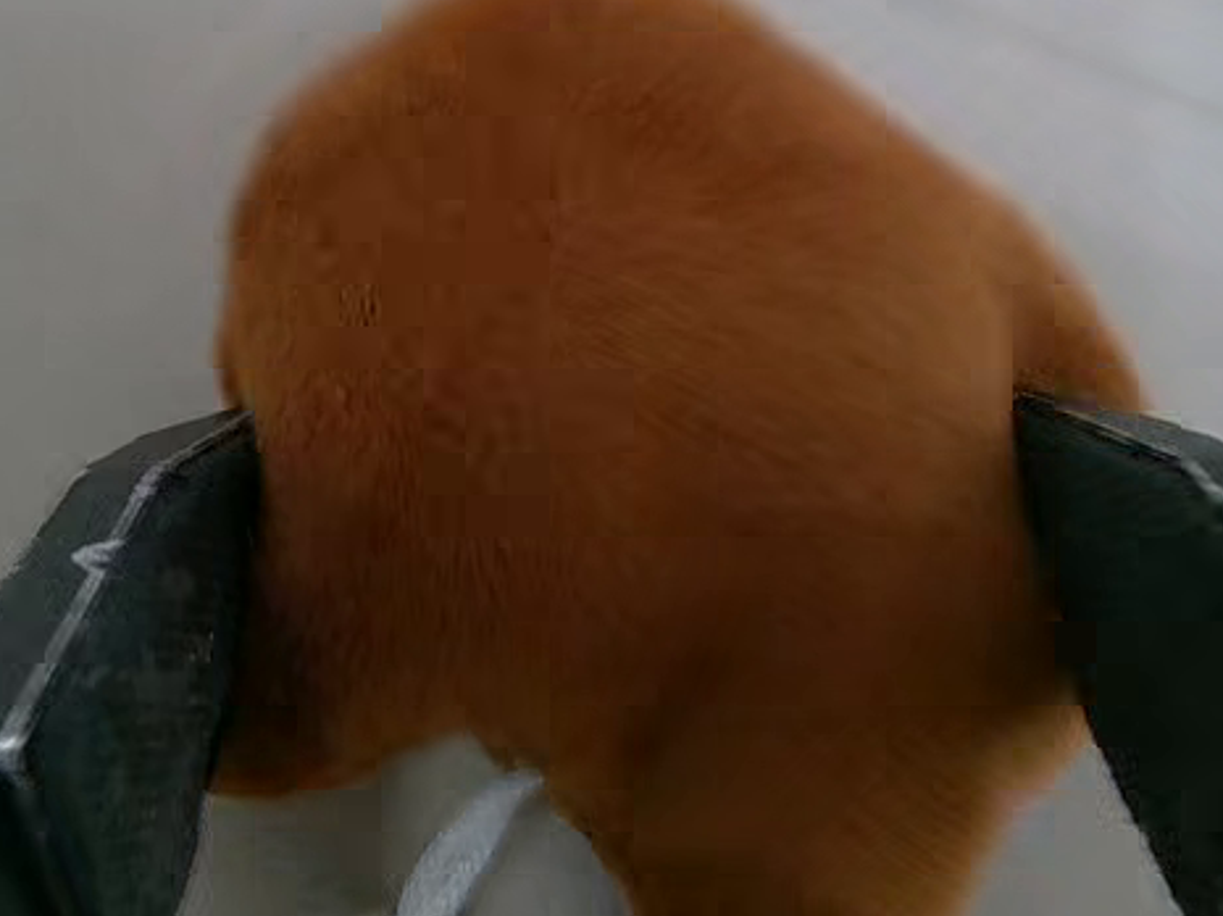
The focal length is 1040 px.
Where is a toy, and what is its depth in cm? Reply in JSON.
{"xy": [629, 459], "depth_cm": 8.3}
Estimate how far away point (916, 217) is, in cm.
9.6
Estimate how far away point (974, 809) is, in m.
0.086
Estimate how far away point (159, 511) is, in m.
0.071
